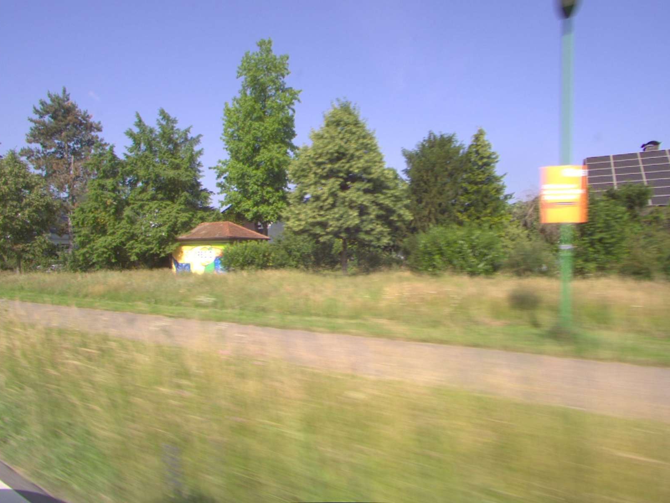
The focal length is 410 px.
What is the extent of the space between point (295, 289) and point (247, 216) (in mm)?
22462

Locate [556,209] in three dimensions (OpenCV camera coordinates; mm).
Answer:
(3425, -626, 6367)

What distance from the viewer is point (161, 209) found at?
29212 mm

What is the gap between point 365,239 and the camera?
1720cm

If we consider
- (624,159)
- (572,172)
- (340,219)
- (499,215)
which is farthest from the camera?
(624,159)

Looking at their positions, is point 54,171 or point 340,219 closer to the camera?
point 340,219

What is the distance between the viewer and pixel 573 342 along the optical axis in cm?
616

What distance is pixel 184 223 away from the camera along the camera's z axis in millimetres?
29450

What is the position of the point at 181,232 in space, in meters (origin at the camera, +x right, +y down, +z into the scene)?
(-11.02, -1.29, 29.61)

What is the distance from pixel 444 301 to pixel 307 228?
30.0 feet

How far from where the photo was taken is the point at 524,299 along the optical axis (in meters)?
8.32

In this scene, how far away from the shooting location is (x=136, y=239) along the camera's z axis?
1142 inches

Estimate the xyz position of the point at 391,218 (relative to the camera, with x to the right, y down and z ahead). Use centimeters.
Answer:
(241, -136, 1763)

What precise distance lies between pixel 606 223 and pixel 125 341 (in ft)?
61.2

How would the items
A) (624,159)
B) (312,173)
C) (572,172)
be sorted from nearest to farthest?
(572,172) < (312,173) < (624,159)

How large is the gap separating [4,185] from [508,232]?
3222 cm

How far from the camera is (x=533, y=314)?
8.11 meters

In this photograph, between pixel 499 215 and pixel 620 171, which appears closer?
pixel 499 215

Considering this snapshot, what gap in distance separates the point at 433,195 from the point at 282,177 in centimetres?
1348

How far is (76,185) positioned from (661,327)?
42.9 meters

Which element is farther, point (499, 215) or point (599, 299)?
point (499, 215)

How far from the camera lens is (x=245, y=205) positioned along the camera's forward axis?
32699 millimetres

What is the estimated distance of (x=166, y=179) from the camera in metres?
29.4
